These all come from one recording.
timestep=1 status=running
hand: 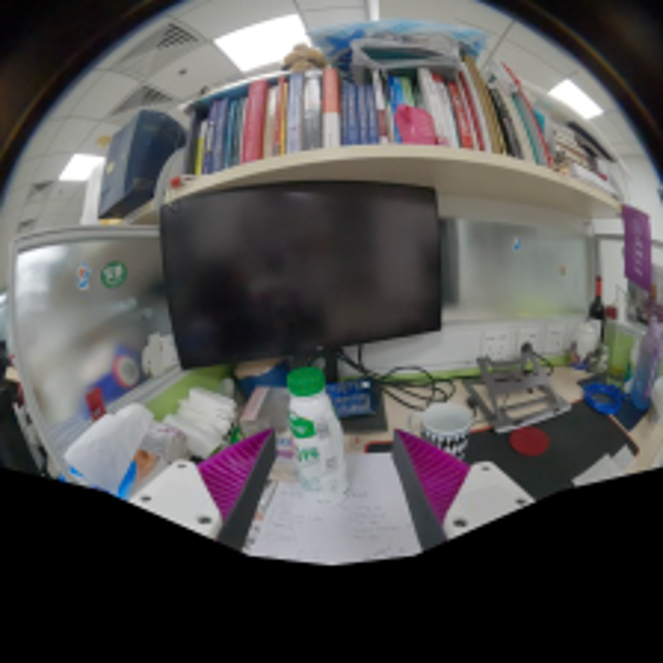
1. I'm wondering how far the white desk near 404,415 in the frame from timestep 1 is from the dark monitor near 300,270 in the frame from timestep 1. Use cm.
37.6
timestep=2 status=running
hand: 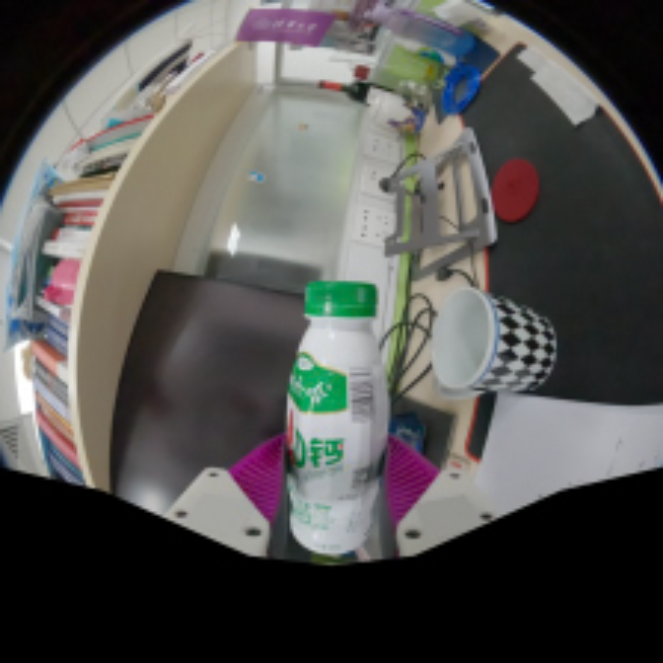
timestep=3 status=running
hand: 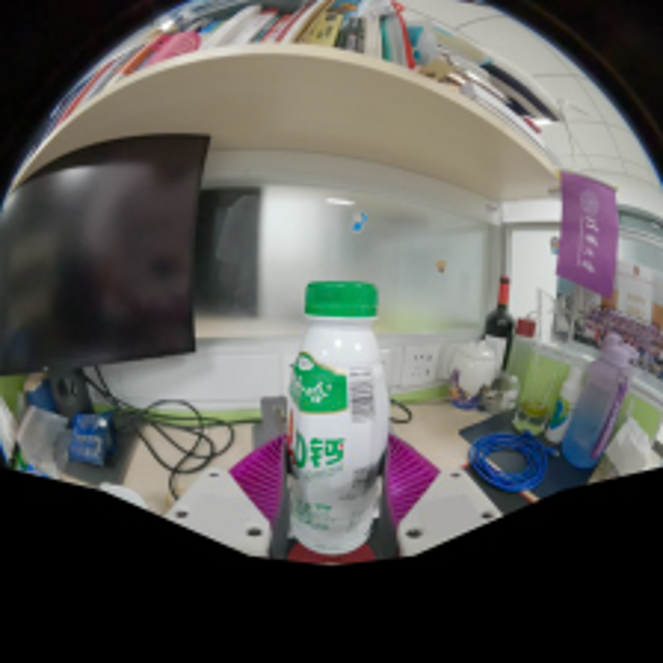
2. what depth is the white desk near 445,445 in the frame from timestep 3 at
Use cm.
36.4
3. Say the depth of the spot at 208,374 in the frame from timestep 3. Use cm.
38.1
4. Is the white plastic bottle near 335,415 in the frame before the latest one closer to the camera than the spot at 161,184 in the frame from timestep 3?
Yep
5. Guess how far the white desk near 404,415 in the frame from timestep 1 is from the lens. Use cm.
53.3
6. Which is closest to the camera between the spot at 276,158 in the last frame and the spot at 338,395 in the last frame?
spot at 338,395 in the last frame
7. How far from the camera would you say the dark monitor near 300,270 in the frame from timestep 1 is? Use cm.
48.7
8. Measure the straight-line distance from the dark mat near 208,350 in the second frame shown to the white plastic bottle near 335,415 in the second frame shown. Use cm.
29.5
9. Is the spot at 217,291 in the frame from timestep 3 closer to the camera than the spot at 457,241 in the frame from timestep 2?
Nope
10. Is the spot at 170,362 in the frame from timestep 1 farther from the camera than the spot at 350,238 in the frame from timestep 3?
Yep
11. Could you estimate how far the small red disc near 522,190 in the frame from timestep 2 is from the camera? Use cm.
18.8
